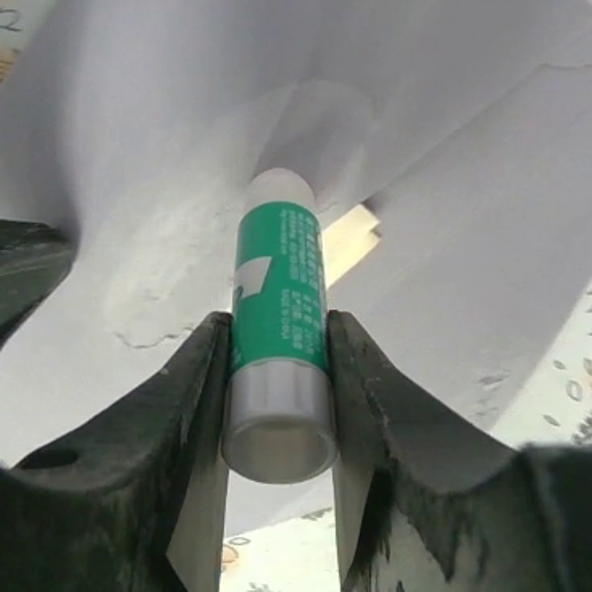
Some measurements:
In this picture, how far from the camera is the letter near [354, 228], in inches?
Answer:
roughly 7.2 in
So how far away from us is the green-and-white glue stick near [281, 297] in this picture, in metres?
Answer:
roughly 0.134 m
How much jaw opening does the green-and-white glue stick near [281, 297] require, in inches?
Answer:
roughly 0.7 in
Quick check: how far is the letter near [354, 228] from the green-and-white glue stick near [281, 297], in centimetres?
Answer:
roughly 5.4 cm
